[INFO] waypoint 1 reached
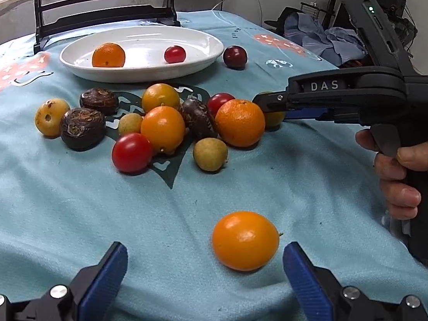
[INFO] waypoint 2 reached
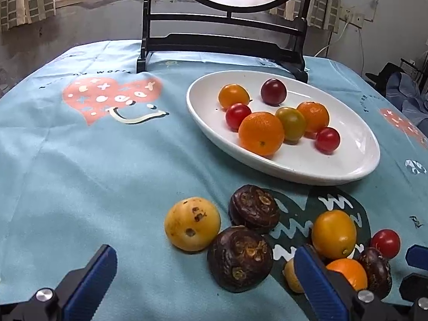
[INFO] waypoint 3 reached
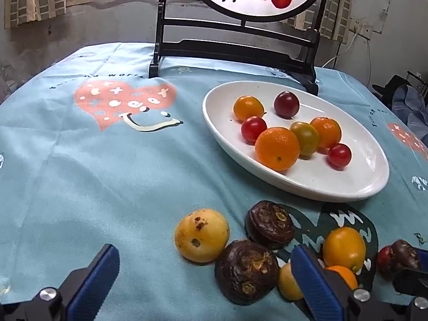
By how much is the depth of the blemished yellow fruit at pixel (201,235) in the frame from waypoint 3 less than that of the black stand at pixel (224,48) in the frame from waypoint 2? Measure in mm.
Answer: 305
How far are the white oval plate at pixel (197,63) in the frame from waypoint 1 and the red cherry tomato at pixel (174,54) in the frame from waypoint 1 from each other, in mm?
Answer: 59
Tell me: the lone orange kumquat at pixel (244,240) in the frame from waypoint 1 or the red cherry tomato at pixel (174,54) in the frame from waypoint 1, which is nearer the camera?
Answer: lone orange kumquat
